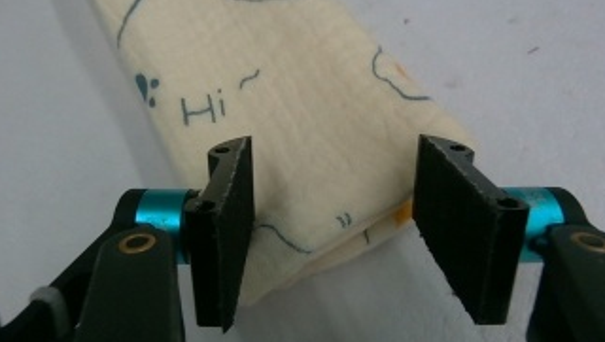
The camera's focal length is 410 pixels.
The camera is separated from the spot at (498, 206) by 2.7 inches.
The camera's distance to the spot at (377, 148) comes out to 4.5 inches.
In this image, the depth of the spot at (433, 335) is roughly 4.1 inches.
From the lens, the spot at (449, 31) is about 5.8 inches away.
